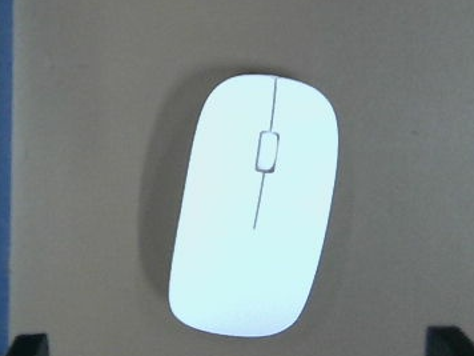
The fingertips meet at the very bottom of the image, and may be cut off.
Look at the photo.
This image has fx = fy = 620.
(1) From the fingertips, how far forward (along the gripper axis) is the mouse? Tell me briefly.
Solution: The mouse: 7.9 centimeters.
(2) What direction, left or right, puts the gripper in line with the mouse? Tell me briefly.
Solution: From what I can see, right.
